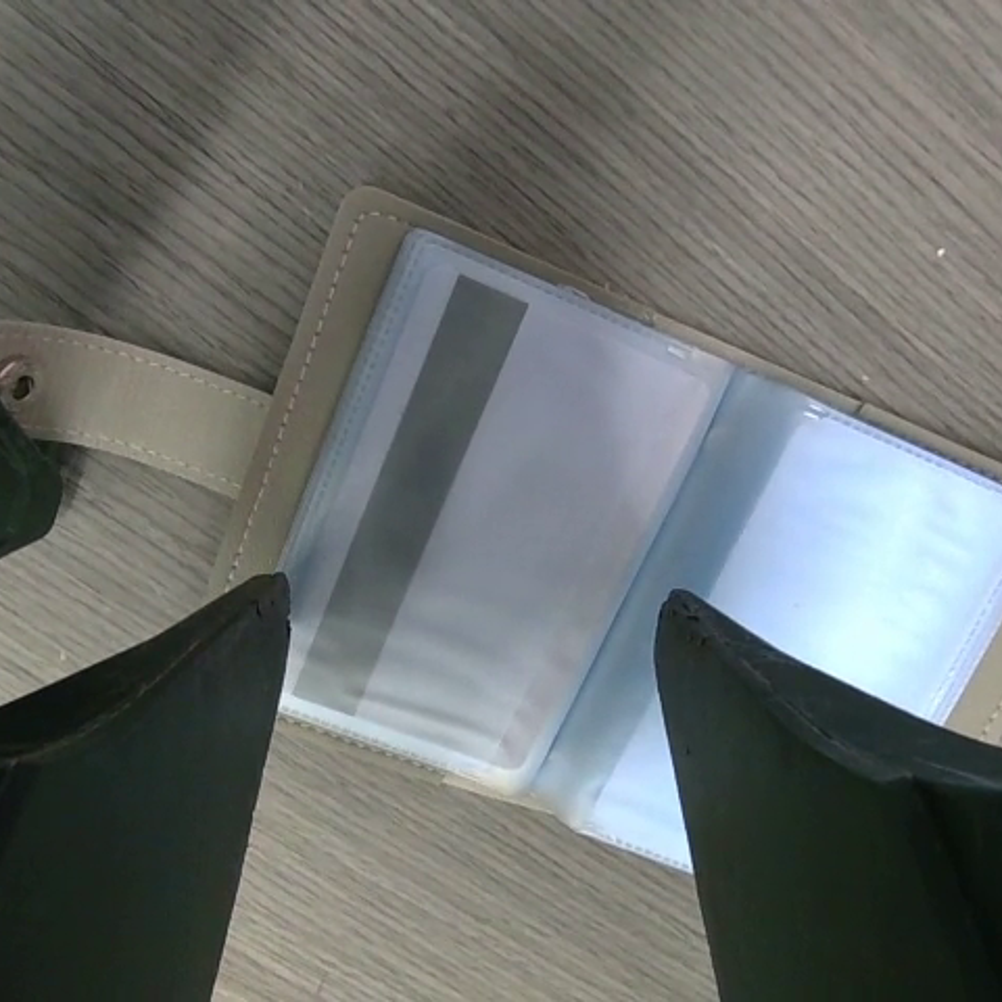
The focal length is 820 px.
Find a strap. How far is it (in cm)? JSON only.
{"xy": [76, 387], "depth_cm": 15.1}
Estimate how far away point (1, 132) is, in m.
0.139
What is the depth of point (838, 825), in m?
0.072
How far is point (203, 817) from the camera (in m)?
0.106
